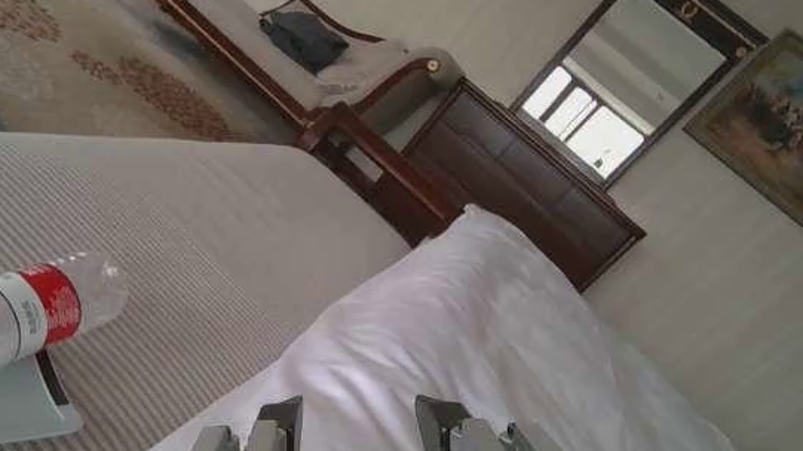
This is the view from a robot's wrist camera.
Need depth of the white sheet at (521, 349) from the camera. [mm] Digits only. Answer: 762
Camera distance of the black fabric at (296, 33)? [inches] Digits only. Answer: 117.4
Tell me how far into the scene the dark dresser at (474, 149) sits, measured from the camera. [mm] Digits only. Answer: 2904
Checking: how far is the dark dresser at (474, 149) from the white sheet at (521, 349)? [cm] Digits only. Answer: 231.7
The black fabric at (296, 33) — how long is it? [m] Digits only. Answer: 0.418
